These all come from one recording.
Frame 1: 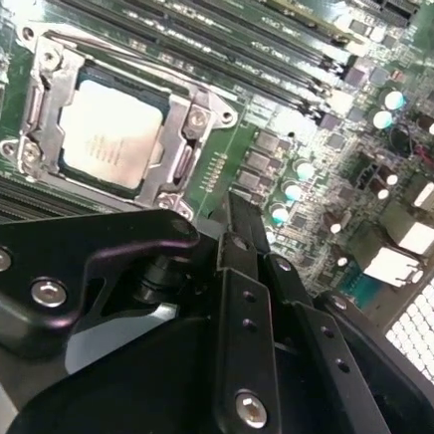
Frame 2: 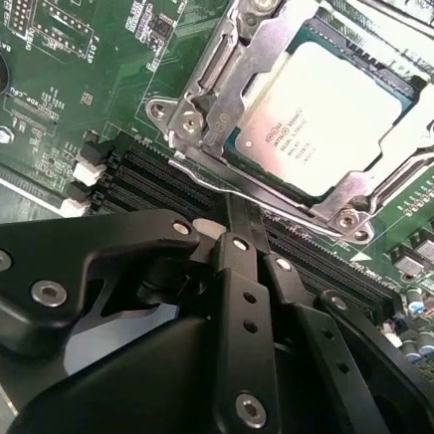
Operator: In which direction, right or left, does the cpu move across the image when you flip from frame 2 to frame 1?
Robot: left
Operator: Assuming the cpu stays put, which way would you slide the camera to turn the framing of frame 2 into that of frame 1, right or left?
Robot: right
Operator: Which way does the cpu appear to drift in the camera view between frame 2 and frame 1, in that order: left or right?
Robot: left
